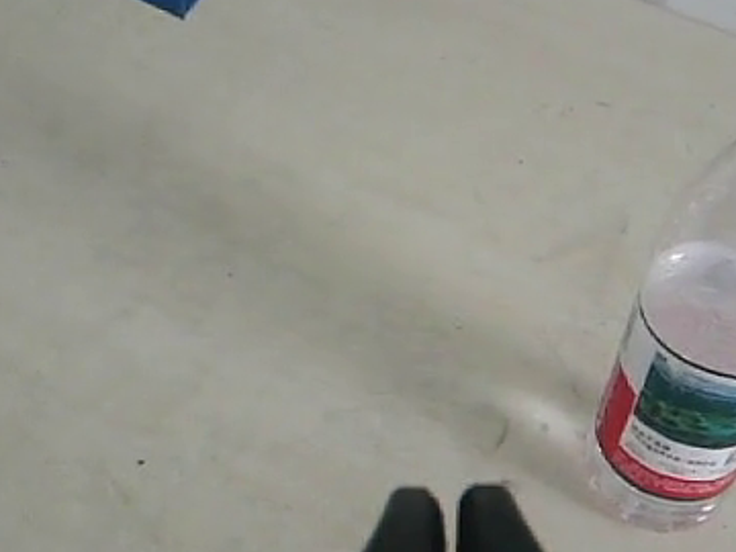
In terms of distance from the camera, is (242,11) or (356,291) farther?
(242,11)

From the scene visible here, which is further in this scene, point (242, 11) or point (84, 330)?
point (242, 11)

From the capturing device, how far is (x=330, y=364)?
0.490 metres

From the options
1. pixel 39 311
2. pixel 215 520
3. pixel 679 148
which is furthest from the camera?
pixel 679 148

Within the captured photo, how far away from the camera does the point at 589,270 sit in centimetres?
53.3

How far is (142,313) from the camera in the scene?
50.9 centimetres

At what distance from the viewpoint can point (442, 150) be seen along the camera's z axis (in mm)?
594

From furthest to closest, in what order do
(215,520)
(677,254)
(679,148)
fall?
(679,148), (215,520), (677,254)

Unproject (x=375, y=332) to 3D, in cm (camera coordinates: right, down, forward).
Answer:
(0.4, 2.8, 50.3)

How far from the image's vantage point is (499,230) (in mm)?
551

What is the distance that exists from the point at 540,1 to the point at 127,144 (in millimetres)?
301

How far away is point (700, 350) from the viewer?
13.22 inches

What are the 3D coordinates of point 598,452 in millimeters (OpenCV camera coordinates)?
(98, 76, 423)

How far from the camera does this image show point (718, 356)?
33.4 cm

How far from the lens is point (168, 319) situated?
50.7 centimetres

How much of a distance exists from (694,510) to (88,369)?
0.924 feet

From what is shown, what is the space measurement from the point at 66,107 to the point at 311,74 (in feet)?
0.476

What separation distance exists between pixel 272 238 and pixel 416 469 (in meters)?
0.159

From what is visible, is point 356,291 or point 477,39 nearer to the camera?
point 356,291

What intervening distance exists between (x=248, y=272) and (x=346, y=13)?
23.6 cm

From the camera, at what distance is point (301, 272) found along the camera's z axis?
529 millimetres

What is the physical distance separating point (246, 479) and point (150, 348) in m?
0.088

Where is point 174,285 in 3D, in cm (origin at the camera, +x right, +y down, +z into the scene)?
(-9.7, 0.5, 52.2)
